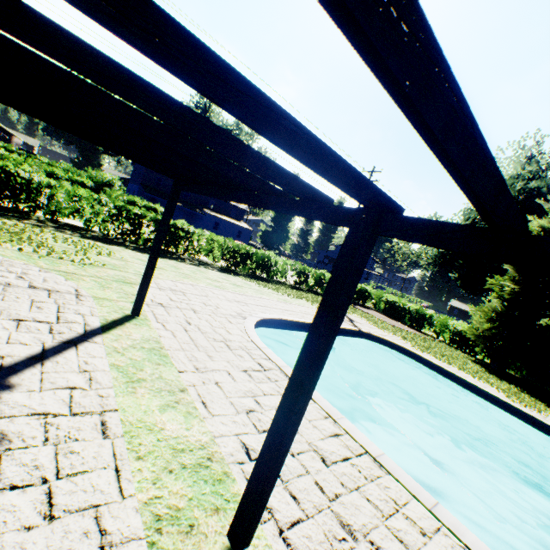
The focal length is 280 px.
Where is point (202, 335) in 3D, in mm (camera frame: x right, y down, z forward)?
(-1664, 1388, 6301)

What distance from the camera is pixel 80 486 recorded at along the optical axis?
7.79 ft

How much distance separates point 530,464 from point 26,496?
47.3 ft

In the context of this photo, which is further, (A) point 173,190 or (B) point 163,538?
(A) point 173,190

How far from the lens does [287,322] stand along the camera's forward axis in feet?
34.8

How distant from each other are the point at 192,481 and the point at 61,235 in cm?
1093

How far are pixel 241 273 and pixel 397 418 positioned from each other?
1137cm

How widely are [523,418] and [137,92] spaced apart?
48.2 ft

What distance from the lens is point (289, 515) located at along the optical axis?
283 centimetres

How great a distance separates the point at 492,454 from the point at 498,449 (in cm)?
29

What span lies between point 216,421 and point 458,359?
55.2ft

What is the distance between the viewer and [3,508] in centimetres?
204

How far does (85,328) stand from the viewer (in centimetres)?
479

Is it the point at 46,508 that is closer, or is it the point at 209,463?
the point at 46,508

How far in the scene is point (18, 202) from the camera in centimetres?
1074

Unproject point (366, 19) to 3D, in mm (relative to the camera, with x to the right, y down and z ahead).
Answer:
(194, -542, 583)

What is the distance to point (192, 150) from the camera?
2701 millimetres

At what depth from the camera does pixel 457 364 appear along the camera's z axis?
46.9 ft

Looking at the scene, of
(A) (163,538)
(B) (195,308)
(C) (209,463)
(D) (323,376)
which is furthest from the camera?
(D) (323,376)

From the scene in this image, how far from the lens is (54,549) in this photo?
76.0 inches

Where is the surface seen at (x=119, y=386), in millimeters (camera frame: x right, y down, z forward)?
(-2120, 1513, 3738)

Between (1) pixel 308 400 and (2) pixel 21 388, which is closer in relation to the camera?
(1) pixel 308 400

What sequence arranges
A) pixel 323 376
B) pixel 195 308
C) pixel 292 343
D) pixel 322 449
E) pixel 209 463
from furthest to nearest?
pixel 323 376 > pixel 292 343 > pixel 195 308 > pixel 322 449 > pixel 209 463
